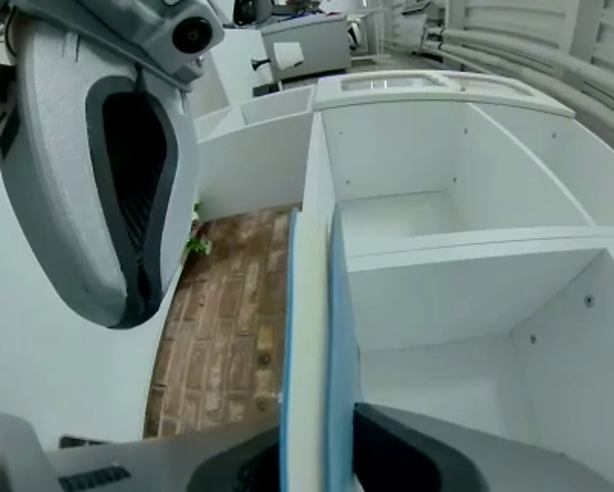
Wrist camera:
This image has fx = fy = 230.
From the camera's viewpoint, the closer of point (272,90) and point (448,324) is point (448,324).
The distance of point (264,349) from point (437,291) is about 404 mm.
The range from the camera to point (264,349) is 479 mm.
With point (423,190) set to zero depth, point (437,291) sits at -381 mm.
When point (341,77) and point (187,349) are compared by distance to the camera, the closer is point (187,349).
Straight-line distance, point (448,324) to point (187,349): 583 mm.
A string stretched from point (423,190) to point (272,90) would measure 1658 mm.
